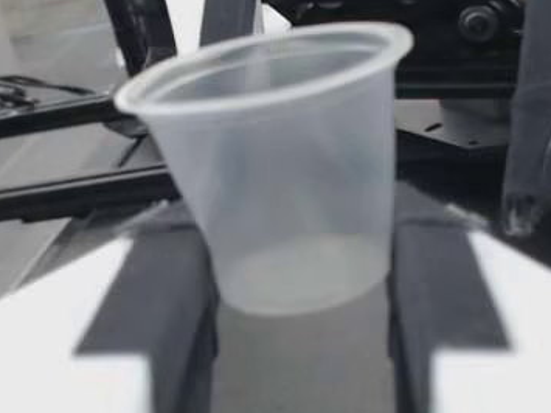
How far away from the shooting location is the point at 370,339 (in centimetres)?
44.5

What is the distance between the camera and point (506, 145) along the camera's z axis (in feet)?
1.79

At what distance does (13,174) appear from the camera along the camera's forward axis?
83.5cm

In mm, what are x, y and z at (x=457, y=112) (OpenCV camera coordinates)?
(110, -57, 599)

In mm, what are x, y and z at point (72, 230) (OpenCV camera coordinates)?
(-138, 16, 674)

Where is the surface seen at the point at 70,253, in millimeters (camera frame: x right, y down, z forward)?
(-131, 30, 634)

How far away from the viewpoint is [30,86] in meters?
0.93

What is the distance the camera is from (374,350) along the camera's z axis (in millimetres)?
436

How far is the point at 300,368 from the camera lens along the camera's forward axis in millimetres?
437

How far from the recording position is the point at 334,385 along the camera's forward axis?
0.42 metres

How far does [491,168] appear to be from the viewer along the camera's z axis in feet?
1.84

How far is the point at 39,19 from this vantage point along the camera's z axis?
196.61 inches
